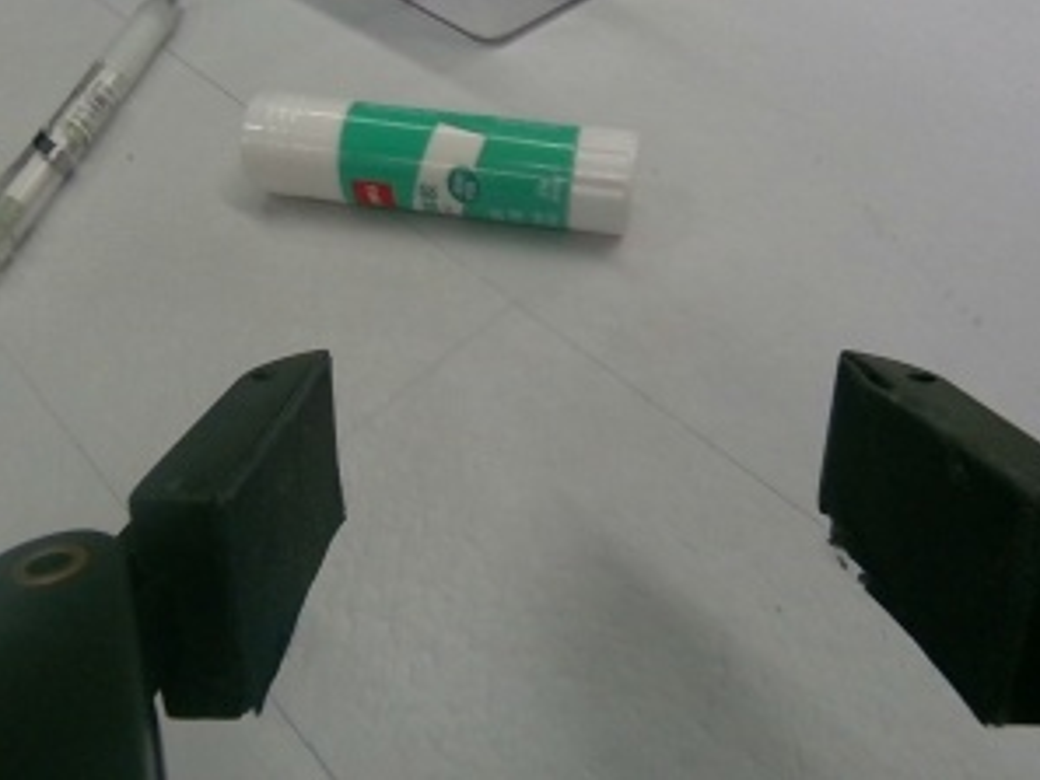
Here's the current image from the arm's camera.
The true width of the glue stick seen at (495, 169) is 23 millimetres.
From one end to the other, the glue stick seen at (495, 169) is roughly 95 millimetres.
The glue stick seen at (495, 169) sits 179 millimetres from the camera.
